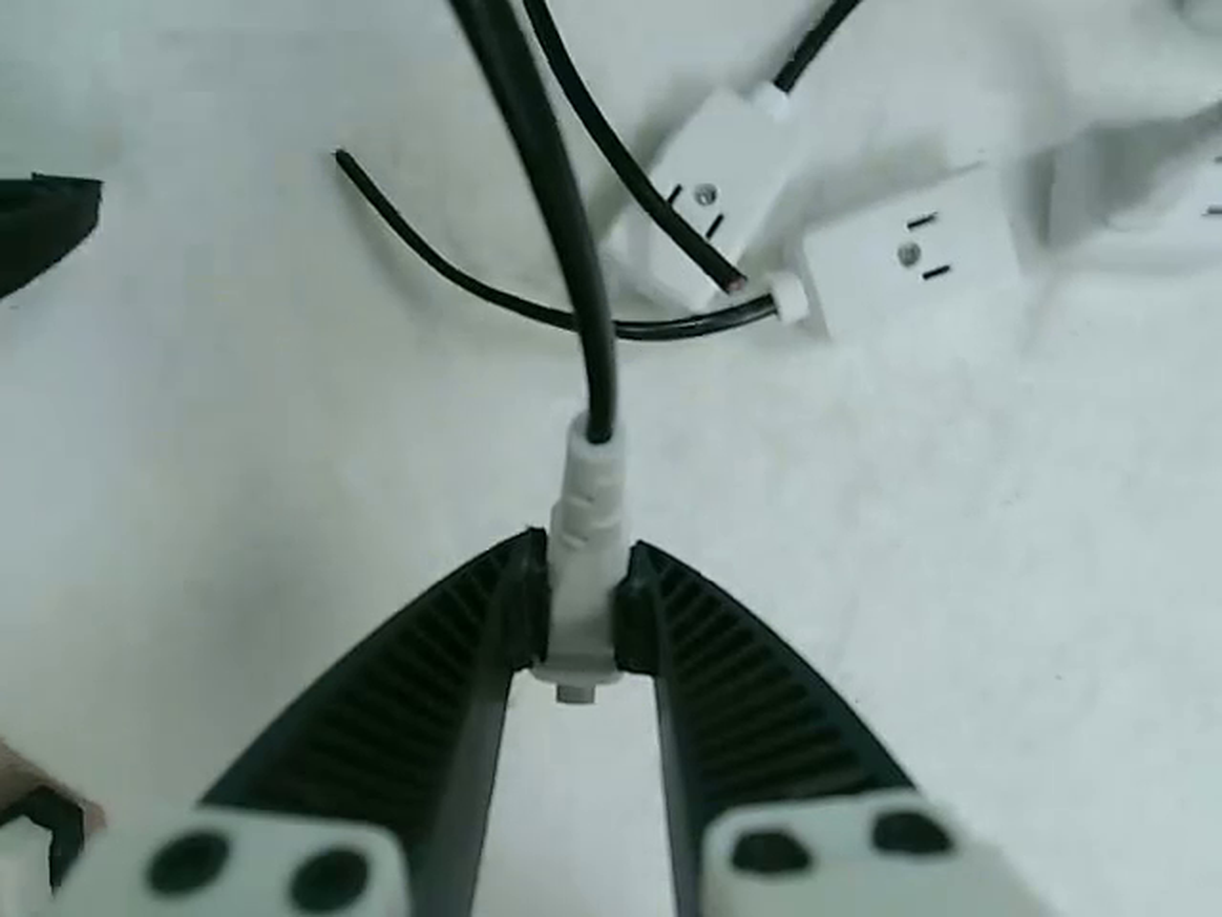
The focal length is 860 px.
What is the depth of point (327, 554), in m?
0.234
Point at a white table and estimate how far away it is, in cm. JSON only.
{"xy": [249, 419], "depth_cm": 23.6}
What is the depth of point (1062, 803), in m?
0.224
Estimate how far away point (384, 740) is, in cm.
9.2
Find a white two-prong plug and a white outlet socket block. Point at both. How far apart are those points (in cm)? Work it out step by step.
White two-prong plug: at (587, 512), depth ≈ 12.3 cm
White outlet socket block: at (919, 239), depth ≈ 20.8 cm
Difference in the image plane ≈ 9.8 cm
Depth difference = 20.8 - 12.3 = 8.5 cm
Total distance = √(difference in the image plane² + depth difference²) = √(9.8² + 8.5²) = 13.0 cm
